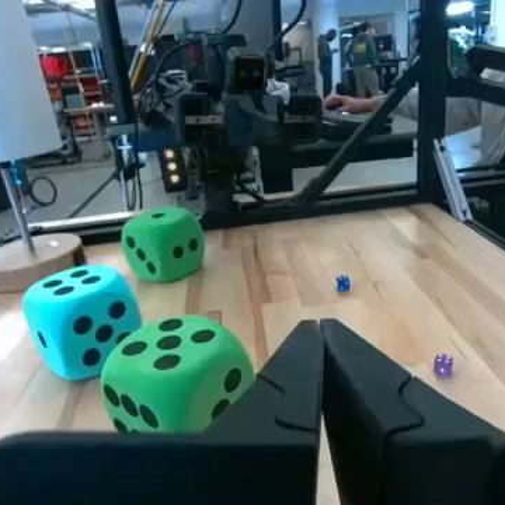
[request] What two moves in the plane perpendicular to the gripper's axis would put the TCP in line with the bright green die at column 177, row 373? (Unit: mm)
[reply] left by 72 millimetres / down by 105 millimetres
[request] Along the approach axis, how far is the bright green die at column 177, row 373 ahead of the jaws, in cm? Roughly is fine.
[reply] about 14 centimetres
